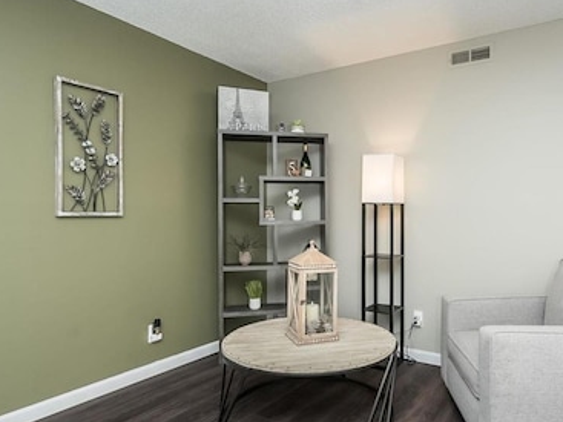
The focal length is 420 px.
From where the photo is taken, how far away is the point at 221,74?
3.72m

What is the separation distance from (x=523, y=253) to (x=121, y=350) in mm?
2807

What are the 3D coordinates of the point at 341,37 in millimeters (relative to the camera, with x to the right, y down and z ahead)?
(454, -1262, 3009)

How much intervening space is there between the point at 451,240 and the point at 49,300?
8.63 ft

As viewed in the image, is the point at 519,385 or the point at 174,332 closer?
the point at 519,385

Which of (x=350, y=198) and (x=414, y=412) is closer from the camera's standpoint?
(x=414, y=412)

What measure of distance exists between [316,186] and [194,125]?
44.8 inches

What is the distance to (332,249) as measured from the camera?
12.0ft

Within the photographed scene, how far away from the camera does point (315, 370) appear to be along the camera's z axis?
1.87 m

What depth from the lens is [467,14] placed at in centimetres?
252

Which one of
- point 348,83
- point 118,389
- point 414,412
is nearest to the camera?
point 414,412

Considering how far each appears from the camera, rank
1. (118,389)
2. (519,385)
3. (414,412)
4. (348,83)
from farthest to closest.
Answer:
1. (348,83)
2. (118,389)
3. (414,412)
4. (519,385)

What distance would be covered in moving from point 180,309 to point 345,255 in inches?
54.5

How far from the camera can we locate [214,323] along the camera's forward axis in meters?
3.64

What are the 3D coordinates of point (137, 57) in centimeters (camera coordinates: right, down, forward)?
(-96, -106, 310)

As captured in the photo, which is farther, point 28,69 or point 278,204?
point 278,204

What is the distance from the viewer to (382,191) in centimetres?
299

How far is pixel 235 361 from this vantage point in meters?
2.07

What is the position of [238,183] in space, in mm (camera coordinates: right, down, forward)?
(-337, -237, 3704)

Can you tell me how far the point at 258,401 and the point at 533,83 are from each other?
274 centimetres

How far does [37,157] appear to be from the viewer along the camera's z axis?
2618mm

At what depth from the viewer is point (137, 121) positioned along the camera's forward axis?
3.10 meters

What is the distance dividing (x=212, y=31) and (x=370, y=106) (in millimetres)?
1322
